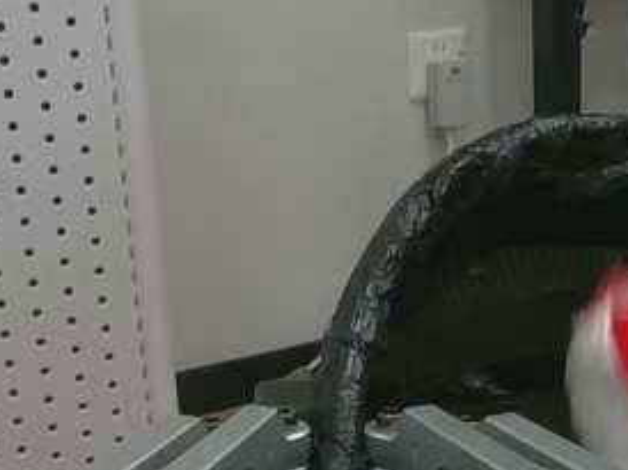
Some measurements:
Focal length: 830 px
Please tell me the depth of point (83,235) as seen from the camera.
347 millimeters.

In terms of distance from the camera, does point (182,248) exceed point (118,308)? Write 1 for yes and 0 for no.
1

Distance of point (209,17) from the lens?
801 millimeters.

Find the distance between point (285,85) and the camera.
854 millimeters.

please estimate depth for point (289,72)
852 millimeters.

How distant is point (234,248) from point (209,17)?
237 millimeters.

